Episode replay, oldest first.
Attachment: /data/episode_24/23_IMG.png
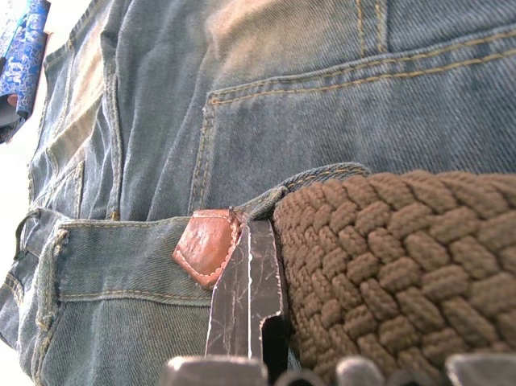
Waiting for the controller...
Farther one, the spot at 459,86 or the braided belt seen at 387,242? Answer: The spot at 459,86.
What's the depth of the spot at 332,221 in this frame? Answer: About 2.7 inches.
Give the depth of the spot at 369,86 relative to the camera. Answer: About 4.4 inches.
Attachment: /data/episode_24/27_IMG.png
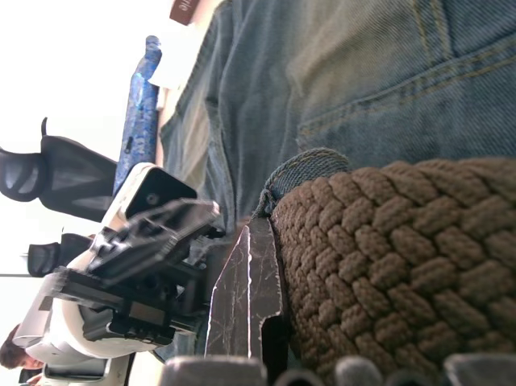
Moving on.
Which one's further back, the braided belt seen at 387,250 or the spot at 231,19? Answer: The spot at 231,19.
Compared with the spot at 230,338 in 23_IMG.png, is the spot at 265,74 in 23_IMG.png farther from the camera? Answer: Yes.
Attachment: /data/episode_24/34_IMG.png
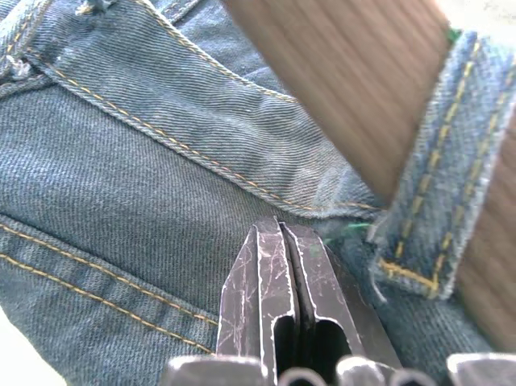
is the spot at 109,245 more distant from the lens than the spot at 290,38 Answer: Yes.
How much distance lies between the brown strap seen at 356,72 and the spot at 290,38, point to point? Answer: About 0.7 inches.
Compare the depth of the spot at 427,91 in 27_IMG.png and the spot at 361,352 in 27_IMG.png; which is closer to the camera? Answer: The spot at 361,352 in 27_IMG.png.
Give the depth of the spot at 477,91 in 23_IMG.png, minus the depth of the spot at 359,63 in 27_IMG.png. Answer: -2.9 inches.
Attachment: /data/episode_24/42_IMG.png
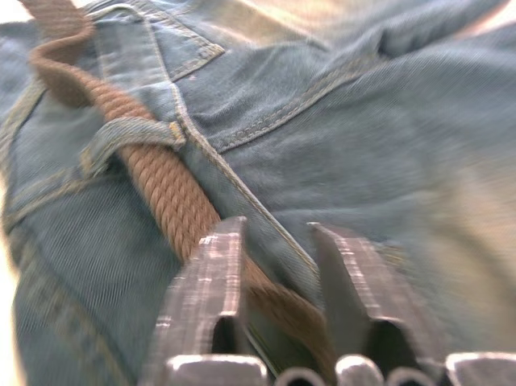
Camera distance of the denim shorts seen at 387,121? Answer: About 7.0 inches.
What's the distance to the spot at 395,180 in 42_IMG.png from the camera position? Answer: About 6.3 inches.
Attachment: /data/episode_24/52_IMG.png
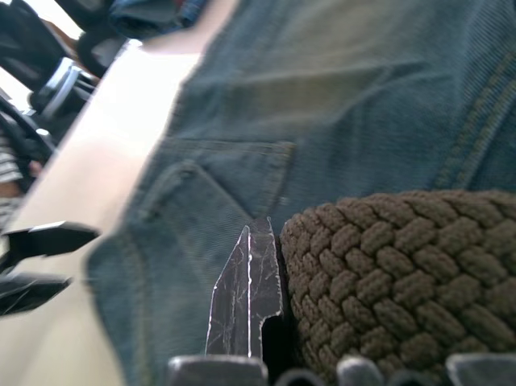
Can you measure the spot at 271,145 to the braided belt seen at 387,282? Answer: About 6.2 inches.
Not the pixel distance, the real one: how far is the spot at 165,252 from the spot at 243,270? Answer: About 6.5 inches.
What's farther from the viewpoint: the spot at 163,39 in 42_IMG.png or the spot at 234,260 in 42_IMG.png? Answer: The spot at 163,39 in 42_IMG.png.
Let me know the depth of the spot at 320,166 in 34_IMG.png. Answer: About 4.4 inches.
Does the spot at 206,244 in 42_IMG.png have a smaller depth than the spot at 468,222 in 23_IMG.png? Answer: No.
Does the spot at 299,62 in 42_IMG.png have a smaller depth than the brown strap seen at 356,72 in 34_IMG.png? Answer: No.
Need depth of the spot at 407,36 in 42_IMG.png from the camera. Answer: About 8.5 inches.
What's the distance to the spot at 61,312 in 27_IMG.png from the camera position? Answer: About 6.3 inches.
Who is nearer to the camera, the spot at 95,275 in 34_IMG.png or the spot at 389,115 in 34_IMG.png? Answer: The spot at 389,115 in 34_IMG.png.
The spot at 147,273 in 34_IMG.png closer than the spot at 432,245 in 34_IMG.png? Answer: No.
